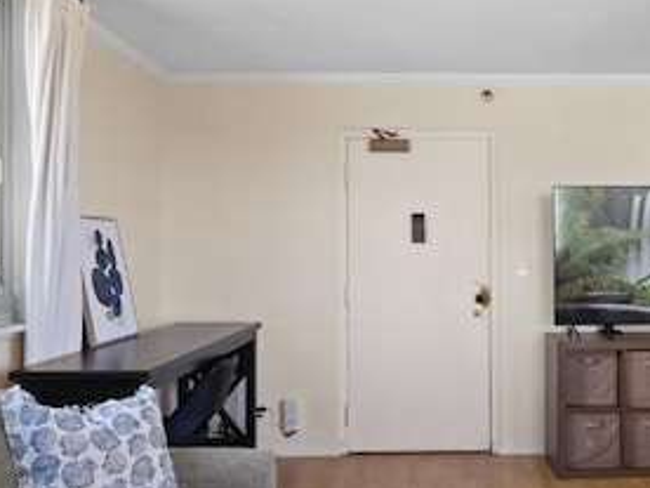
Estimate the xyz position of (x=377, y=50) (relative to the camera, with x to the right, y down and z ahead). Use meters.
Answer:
(0.32, -1.08, 4.12)

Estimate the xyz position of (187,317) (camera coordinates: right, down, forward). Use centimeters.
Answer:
(-81, 46, 482)

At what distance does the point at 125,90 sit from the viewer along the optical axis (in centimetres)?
426

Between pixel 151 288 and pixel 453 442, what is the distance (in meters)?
2.04

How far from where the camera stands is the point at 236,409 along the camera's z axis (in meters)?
4.64

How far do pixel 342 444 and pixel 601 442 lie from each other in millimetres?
1606

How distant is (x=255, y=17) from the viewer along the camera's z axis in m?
3.65

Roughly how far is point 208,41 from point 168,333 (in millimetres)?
1553

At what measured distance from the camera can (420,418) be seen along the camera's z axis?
4582 millimetres

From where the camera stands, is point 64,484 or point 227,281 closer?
point 64,484

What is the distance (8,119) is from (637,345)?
3.25 metres

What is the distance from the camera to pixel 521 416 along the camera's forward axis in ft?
14.7

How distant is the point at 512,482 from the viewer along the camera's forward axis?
3937mm

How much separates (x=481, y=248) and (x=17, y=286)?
256 centimetres

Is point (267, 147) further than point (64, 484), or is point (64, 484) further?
point (267, 147)

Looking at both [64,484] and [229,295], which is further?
[229,295]

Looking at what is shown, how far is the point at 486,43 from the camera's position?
3.88m

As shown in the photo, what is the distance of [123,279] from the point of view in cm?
396

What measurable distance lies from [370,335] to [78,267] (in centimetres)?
196

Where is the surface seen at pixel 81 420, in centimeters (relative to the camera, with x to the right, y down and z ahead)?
(-68, 51, 231)

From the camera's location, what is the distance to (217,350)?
11.7 feet
